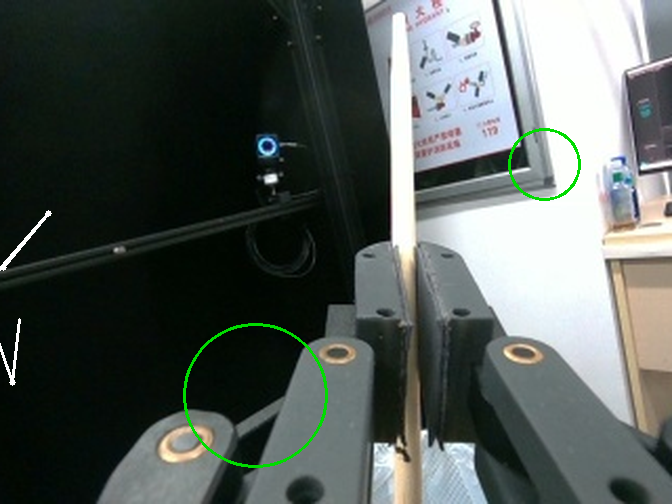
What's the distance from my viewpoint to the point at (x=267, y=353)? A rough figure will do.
It's roughly 5 feet from the lens.
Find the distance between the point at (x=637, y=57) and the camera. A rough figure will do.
Around 5 feet.
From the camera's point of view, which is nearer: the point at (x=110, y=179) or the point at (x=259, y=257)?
The point at (x=110, y=179), it seems.
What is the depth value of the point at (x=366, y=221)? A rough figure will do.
It's about 5 feet away.
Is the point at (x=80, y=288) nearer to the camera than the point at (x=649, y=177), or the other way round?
The point at (x=80, y=288), it seems.
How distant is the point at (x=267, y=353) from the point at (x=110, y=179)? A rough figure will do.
Looks like 2 feet.
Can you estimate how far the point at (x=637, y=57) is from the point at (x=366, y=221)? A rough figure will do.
The distance is about 4 feet.
